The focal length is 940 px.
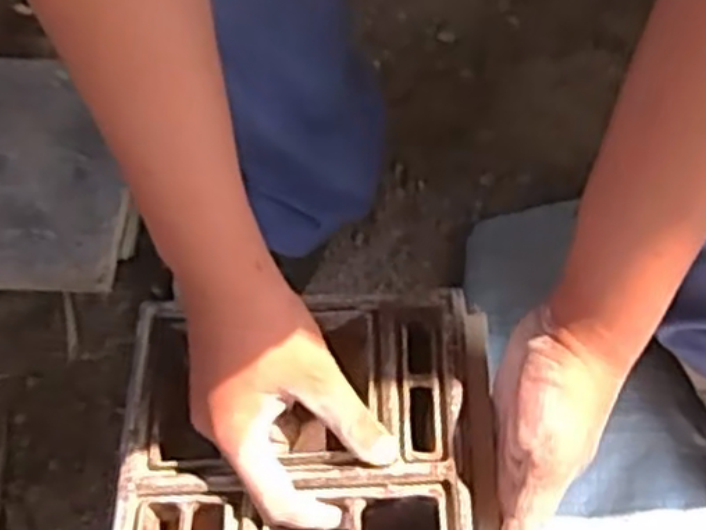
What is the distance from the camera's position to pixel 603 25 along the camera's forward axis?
0.994m

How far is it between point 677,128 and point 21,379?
0.626 metres

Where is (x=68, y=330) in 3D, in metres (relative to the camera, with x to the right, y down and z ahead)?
(-0.255, 0.060, 0.849)

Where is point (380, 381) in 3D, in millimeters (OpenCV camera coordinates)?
(16, 67, 535)

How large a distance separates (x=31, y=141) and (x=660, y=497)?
2.111 ft

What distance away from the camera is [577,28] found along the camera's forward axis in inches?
39.44

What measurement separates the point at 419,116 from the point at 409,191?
9.7cm

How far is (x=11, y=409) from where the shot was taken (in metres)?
0.811

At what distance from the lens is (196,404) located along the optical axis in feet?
1.597

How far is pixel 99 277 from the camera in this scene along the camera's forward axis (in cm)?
82.0

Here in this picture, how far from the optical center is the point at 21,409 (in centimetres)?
80.8

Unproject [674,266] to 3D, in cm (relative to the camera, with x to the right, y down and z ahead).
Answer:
(15.0, 0.1, 43.4)

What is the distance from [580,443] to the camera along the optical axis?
45.5cm

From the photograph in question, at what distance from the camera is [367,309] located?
0.561 m

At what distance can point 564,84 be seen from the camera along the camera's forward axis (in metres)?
0.949
